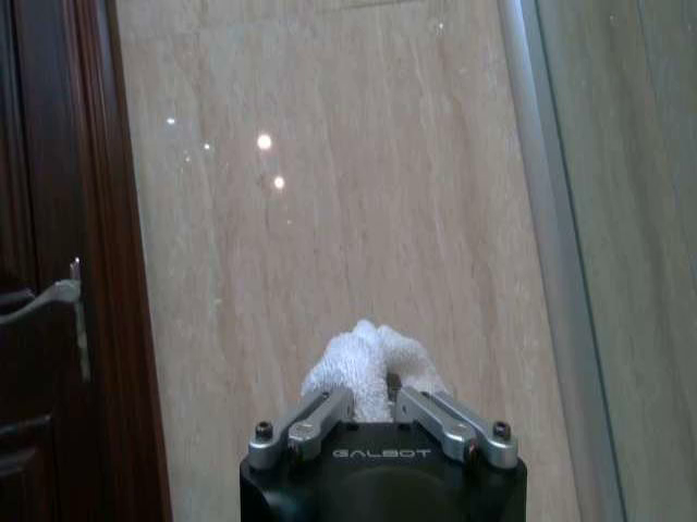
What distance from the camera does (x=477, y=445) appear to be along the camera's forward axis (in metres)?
0.132

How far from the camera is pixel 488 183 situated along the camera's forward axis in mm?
467

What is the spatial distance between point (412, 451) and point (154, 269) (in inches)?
15.44

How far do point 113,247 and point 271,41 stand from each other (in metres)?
0.269

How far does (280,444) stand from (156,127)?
0.412 meters

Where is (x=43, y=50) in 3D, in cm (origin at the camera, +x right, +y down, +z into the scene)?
(-45.6, -24.0, 52.0)

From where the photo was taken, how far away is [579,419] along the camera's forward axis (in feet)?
1.407

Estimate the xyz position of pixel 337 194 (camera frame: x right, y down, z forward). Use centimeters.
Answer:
(-1.9, -7.0, 44.8)

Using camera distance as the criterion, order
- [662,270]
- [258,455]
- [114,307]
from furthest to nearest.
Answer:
[662,270] > [114,307] > [258,455]

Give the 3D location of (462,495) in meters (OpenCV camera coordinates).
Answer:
(0.036, 0.056, 0.114)

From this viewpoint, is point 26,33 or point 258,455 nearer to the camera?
point 258,455

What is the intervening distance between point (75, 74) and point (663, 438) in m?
0.822

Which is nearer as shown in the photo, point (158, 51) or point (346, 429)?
point (346, 429)

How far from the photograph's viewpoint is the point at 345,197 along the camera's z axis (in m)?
0.449

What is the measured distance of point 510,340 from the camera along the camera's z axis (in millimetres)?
454

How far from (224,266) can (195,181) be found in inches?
3.47

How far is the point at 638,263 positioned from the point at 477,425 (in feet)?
1.579

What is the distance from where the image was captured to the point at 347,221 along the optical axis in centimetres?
44.7

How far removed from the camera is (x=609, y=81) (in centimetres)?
49.1

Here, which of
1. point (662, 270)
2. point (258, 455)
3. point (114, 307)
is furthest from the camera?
point (662, 270)

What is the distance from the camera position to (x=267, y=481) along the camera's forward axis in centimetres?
12.0

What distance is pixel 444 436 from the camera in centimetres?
13.3

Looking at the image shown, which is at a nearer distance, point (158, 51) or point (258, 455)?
point (258, 455)
